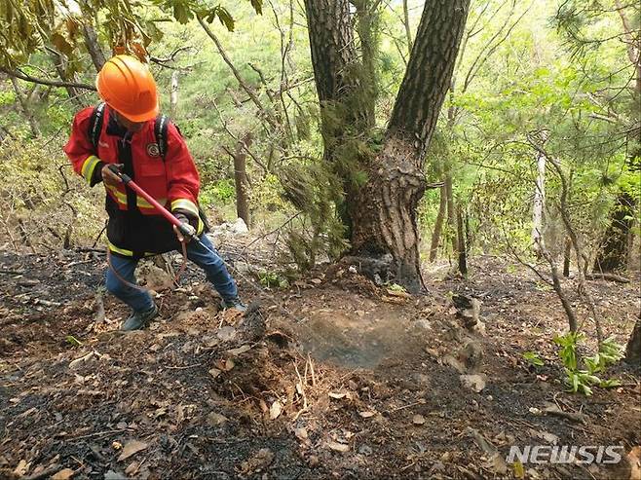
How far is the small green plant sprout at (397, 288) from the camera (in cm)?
407.4
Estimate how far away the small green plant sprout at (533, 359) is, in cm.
307.4
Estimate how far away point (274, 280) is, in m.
4.25
